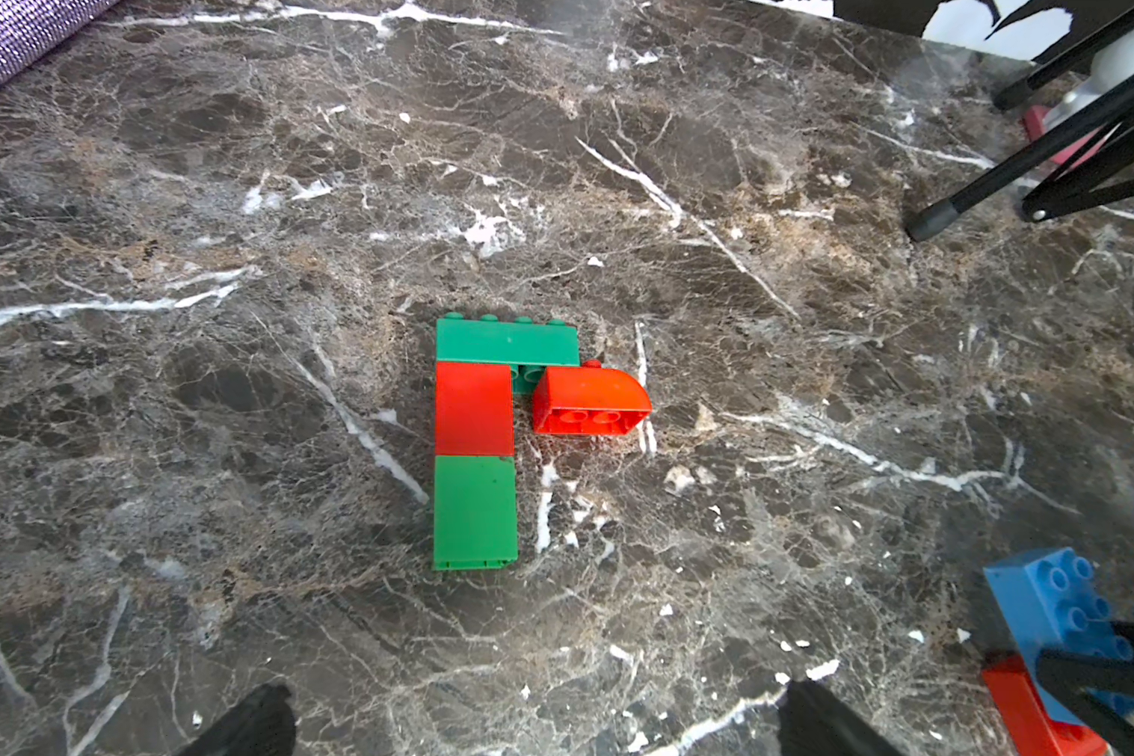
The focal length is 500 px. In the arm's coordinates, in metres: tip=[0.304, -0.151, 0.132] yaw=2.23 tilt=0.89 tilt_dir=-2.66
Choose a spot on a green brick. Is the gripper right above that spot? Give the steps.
Green brick: pixel (474, 543)
Spot straight below the gripper: (465, 675)
Error right in the image ≈ -0.002 m
Error up in the image ≈ 0.043 m
Image right, in the arm's axes = (cos(yaw), sin(yaw)) = (cos(2.23), sin(2.23)) = (-0.612, 0.790)
Image up, in the arm's axes = (-sin(yaw), cos(yaw)) = (-0.790, -0.612)
Move = error right × image right + error up × image up = -0.002 × (-0.612, 0.790) + 0.043 × (-0.790, -0.612) = (-0.033, -0.028) m
New position = tip + move = (0.304, -0.151) + (-0.033, -0.028) = (0.271, -0.179) m
Distance to move = √((-0.033)² + (-0.028)²) = 0.043 m
Lined up (within 0.02 m)? 0.043 ≥ 0.02, so no
